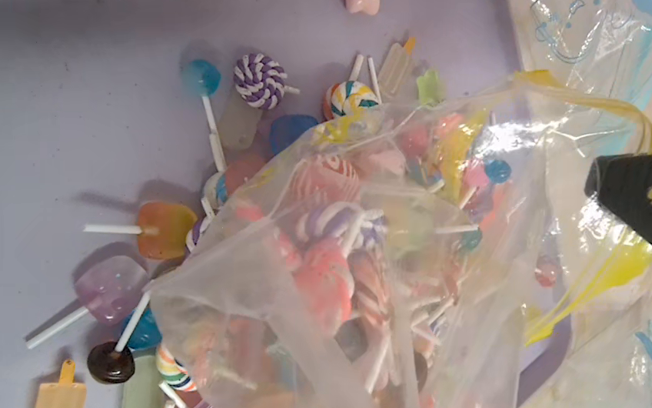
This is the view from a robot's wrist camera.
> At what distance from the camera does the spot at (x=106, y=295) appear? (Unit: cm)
20.8
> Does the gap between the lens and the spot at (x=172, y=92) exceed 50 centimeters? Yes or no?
no
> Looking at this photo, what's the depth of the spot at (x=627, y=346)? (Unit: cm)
38.3
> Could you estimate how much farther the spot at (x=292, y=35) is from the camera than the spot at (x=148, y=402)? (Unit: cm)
3.9
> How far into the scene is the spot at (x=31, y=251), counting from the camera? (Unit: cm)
19.9
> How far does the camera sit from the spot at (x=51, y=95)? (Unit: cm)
20.4
